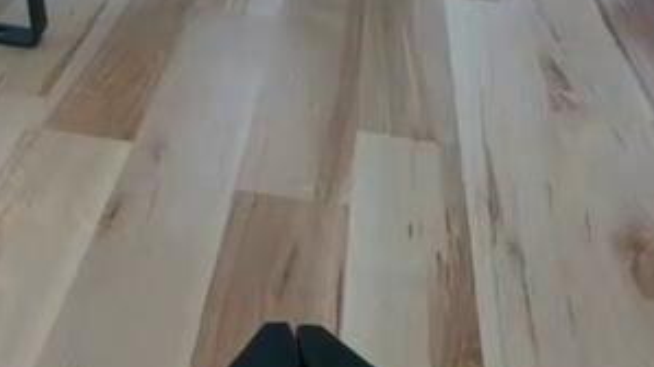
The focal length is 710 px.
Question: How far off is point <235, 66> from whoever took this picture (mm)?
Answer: About 334 mm

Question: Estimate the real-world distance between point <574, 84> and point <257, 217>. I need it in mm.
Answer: About 188 mm

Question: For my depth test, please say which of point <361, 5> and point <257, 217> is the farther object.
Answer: Point <361, 5>

